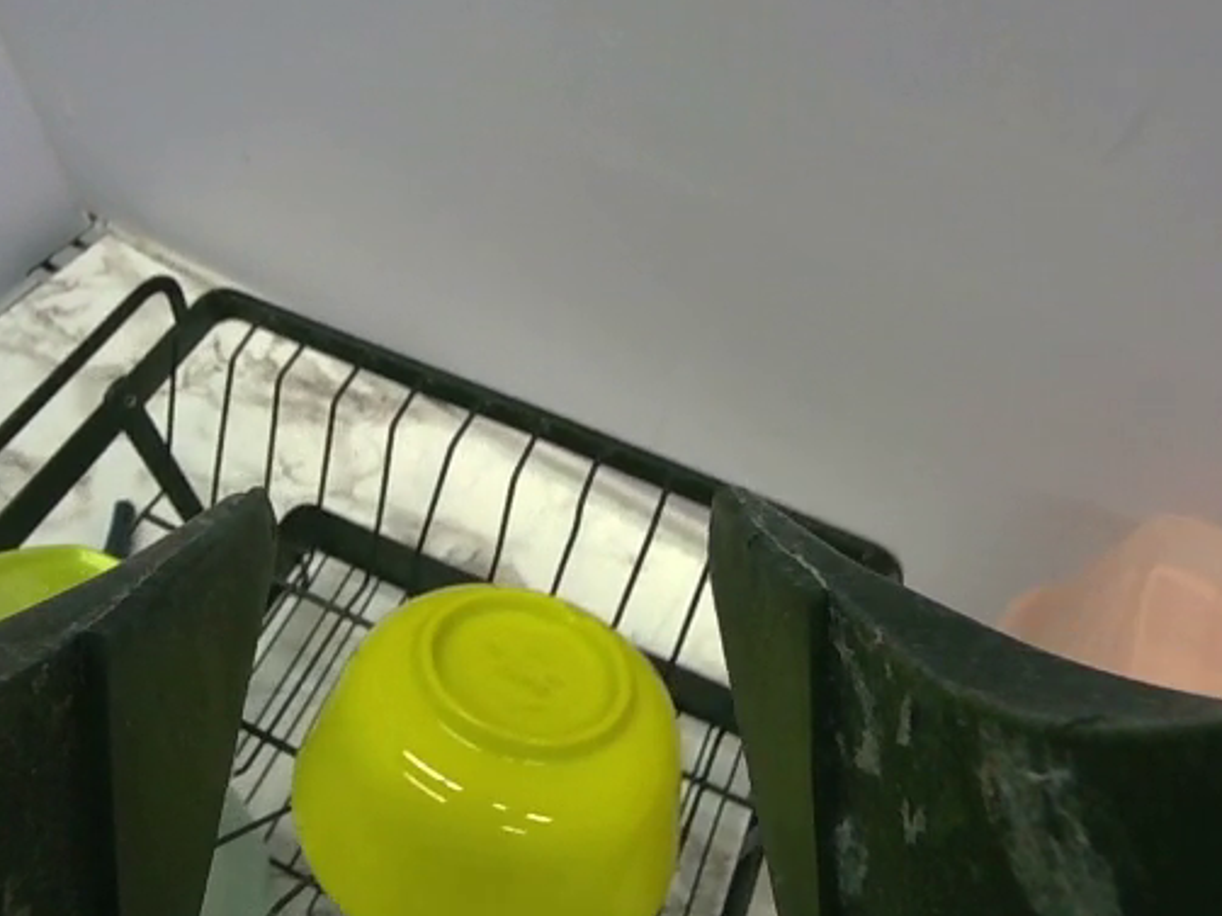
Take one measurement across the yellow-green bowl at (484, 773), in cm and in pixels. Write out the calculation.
Actual size ≈ 10.2 cm
Opposite edges: (295, 773), (679, 773)
Size in the image = 679 − 295 = 384 px
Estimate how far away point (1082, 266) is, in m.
0.348
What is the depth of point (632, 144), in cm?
42.6
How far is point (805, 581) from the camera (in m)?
0.101
